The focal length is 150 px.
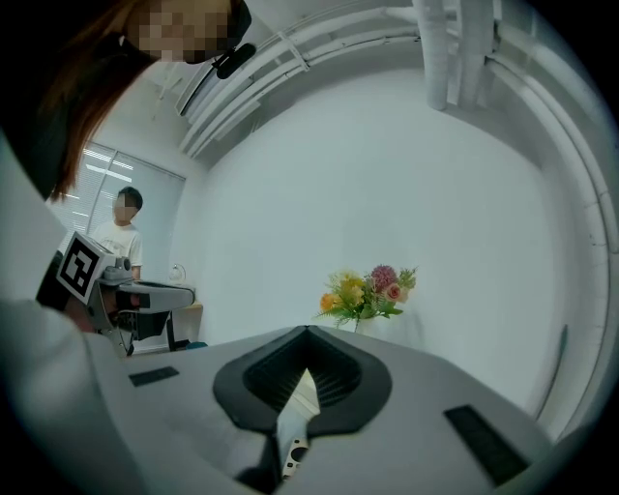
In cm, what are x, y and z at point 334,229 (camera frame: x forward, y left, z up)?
(67.6, -11.7, 10.3)

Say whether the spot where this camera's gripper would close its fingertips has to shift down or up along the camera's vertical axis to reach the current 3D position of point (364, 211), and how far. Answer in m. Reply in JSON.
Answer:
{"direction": "up", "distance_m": 0.233}

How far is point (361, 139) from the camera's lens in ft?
2.182

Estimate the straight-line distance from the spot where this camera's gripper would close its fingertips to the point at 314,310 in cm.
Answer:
59.9

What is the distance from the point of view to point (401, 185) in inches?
21.36

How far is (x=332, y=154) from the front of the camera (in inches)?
29.34

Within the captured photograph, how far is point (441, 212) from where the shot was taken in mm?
450

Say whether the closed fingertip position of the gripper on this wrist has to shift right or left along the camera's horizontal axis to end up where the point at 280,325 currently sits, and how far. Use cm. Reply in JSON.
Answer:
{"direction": "left", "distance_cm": 15.3}

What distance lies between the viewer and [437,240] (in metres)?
0.450

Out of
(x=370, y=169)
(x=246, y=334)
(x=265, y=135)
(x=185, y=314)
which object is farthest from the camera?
(x=185, y=314)

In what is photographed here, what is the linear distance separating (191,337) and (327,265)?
1988mm

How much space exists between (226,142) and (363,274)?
8.155ft

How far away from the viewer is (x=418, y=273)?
47.5cm

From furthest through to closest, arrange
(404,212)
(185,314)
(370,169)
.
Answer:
(185,314) → (370,169) → (404,212)

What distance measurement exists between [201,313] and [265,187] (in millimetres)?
1406

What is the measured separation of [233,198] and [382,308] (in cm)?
138.3

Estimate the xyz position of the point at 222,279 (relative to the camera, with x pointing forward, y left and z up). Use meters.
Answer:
(1.095, 0.711, -0.233)

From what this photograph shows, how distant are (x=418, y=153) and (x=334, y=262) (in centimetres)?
66.0

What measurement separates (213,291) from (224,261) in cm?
33.2

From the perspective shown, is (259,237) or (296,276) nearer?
(296,276)

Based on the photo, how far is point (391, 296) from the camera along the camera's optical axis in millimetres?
291

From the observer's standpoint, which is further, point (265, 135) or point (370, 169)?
point (265, 135)

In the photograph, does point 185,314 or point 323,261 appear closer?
point 323,261

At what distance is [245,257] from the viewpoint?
0.976 m

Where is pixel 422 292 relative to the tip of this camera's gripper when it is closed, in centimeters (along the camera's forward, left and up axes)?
(34.9, -42.8, -9.9)

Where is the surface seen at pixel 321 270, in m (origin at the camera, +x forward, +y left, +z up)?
(0.676, -0.058, -0.087)

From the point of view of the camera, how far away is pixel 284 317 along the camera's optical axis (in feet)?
2.424
